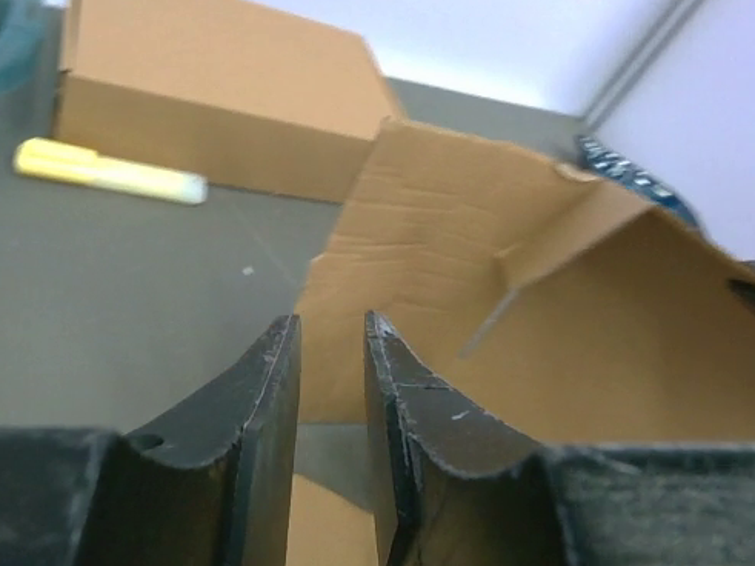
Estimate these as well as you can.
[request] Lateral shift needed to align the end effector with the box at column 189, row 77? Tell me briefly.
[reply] 97 mm left, approximately.
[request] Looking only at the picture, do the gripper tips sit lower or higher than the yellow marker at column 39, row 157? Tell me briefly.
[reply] In the picture, the gripper tips appear lower than the yellow marker at column 39, row 157.
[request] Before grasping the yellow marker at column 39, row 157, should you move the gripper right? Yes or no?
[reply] No.
